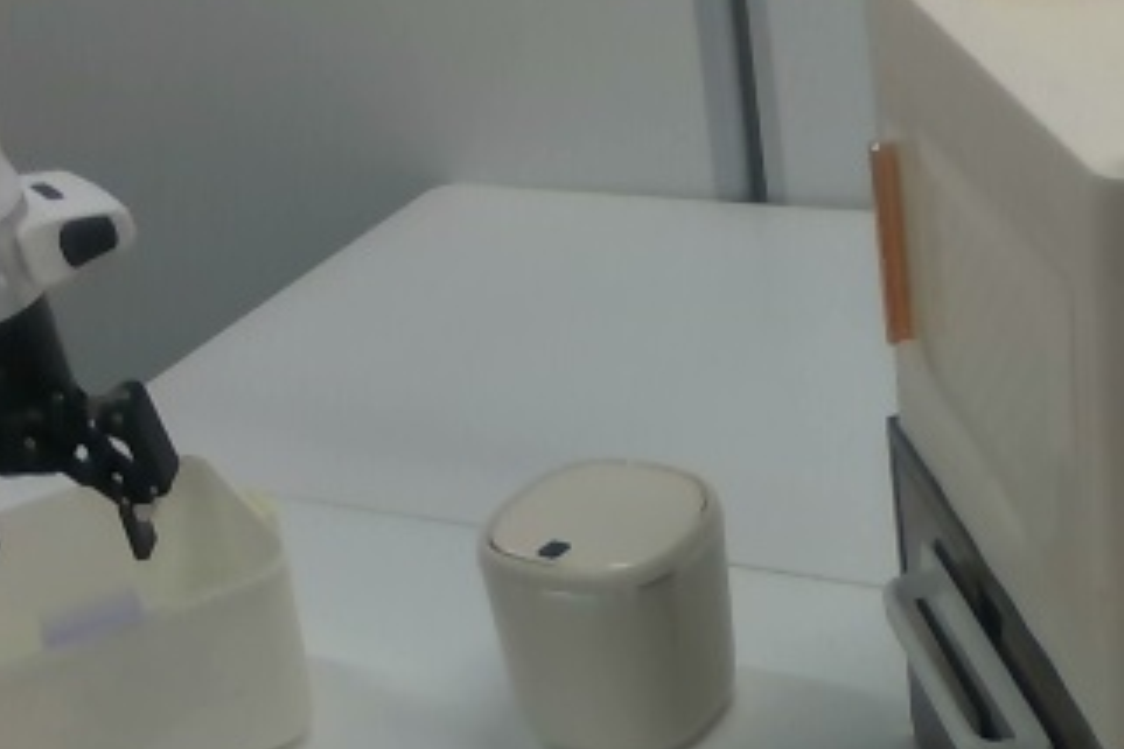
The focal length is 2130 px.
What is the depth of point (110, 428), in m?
1.125
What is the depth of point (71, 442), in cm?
113.3
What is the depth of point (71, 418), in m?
1.121
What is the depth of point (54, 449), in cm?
112.7
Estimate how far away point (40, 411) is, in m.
1.119
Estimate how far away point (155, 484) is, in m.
1.146
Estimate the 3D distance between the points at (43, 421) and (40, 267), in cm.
9.4
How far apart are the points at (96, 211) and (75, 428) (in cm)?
11.7
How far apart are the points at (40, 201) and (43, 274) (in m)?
0.039
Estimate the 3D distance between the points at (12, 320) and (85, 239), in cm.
5.5
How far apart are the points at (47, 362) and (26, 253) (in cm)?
6.4
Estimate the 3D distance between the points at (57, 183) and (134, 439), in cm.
13.6
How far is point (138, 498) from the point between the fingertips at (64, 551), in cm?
6.9
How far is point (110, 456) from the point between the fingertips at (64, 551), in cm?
7.2
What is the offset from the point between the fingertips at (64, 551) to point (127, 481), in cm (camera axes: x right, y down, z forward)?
4.7, -3.5, -4.4
